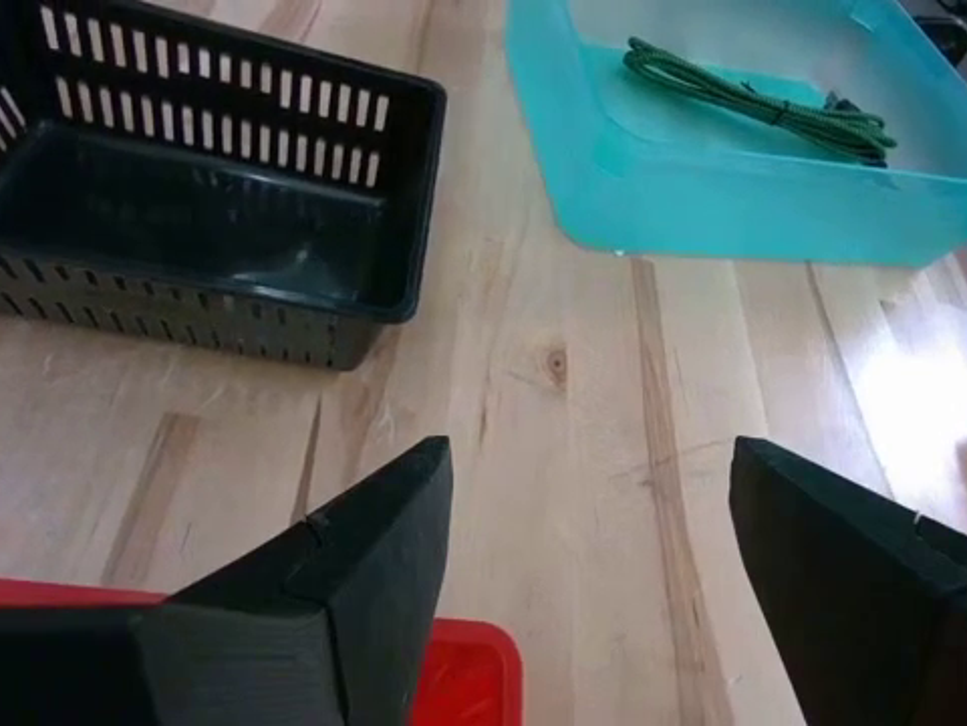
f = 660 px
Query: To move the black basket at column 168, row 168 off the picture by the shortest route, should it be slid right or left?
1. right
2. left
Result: 2
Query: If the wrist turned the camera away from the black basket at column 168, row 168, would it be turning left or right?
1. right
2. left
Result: 1
